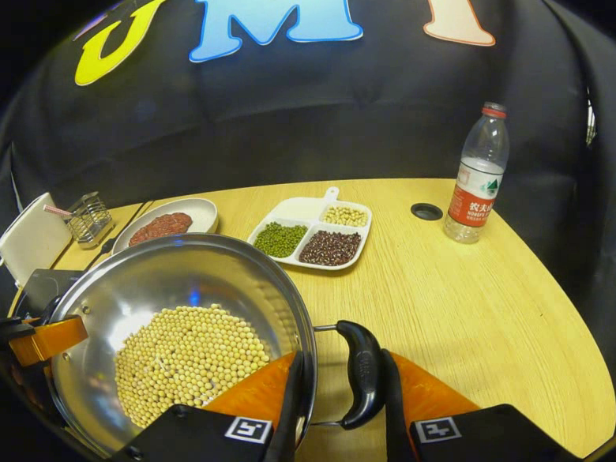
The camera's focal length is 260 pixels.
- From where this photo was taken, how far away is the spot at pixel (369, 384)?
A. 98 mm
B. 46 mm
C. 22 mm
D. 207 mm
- A
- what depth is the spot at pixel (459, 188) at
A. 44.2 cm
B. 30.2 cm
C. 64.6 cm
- B
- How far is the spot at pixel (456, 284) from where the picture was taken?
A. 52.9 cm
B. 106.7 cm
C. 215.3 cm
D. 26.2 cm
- D
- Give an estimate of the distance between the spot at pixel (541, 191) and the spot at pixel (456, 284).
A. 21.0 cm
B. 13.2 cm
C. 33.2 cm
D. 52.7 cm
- D
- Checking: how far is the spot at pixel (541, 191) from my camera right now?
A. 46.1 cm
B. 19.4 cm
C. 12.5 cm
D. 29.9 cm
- A
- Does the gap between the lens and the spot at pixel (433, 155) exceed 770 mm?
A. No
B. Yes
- A
